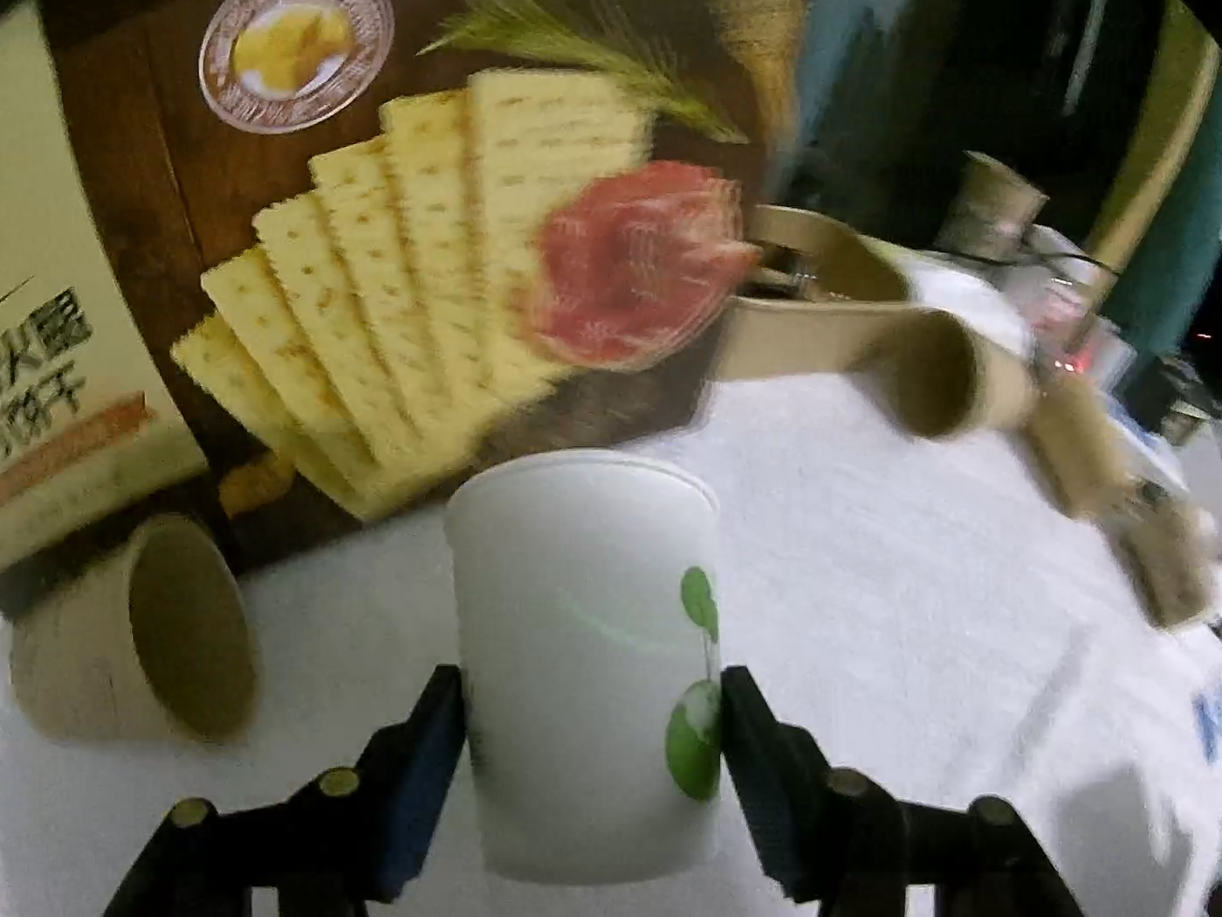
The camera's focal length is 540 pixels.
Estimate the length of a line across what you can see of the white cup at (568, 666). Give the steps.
Physical size ≈ 5.1 cm
Endpoints: (463, 668), (718, 665)
Apparent size = √((718 - 463)² + (668 - 665)²) = 255 px
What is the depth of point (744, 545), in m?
0.213
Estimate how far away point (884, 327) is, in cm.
26.6
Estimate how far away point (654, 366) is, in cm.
21.0
